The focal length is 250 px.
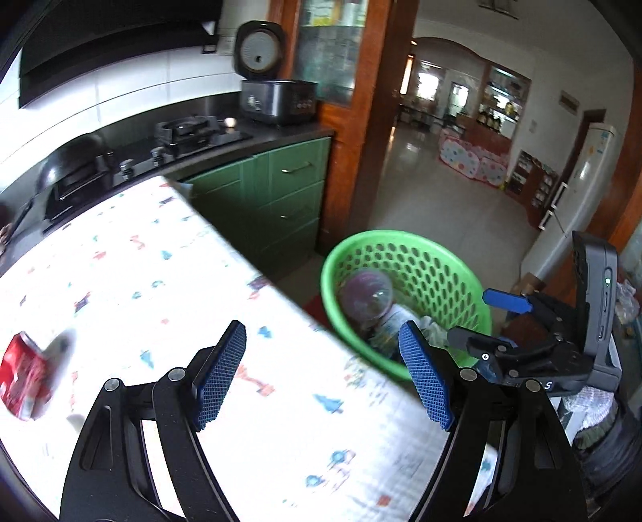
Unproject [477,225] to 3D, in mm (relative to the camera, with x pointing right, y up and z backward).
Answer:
(1528, 335, -2095)

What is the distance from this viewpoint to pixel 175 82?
71.7cm

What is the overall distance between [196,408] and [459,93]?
17.810ft

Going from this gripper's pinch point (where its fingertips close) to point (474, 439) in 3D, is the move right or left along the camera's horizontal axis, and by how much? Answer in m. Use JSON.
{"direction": "right", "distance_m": 0.041}

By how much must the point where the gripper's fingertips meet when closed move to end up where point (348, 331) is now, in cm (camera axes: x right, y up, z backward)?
(2.9, -4.7, -14.3)

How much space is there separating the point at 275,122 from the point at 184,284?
0.811 metres

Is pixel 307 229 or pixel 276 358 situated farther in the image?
pixel 307 229

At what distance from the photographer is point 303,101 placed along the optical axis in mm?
843

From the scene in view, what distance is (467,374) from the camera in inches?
2.80

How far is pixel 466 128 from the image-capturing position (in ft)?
11.541

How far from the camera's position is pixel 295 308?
0.892 feet

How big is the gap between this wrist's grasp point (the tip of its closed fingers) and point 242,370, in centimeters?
13.1

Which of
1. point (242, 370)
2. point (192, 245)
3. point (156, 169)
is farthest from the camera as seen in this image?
point (156, 169)

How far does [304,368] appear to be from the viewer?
0.728 feet

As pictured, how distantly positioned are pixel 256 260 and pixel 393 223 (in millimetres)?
1212

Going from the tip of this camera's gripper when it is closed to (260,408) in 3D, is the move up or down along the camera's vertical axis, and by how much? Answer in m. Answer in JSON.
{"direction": "down", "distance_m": 0.097}

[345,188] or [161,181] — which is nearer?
[161,181]

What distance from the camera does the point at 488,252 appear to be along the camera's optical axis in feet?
5.864

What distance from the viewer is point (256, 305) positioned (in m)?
0.267

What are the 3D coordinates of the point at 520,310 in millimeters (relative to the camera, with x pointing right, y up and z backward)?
(206, -54, -194)

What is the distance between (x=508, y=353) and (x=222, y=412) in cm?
23.4

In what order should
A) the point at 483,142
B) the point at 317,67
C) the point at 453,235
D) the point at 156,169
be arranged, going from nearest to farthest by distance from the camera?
the point at 156,169
the point at 317,67
the point at 453,235
the point at 483,142

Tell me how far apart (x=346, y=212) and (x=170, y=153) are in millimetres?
834

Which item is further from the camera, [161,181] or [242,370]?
[161,181]

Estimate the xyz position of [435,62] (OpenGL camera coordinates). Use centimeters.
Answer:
(227.4, 398.8, -343.1)

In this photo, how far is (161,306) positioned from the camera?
0.242 metres

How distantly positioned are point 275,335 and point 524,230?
3.249 m
